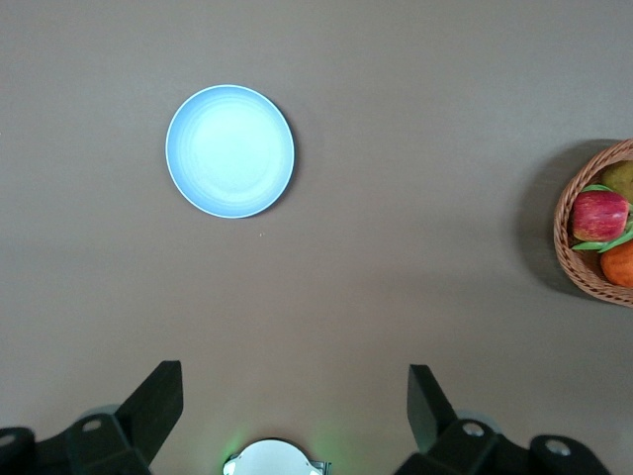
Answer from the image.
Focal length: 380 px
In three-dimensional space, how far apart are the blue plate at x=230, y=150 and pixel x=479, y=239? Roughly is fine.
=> Approx. 0.42 meters
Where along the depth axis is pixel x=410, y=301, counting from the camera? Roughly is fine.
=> Approx. 0.65 meters
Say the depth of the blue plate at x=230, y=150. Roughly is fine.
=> Approx. 0.60 meters
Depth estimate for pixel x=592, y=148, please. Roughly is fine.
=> Approx. 0.58 meters
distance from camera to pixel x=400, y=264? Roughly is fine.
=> Approx. 0.63 meters
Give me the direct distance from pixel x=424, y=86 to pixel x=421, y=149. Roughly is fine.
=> Approx. 0.09 meters
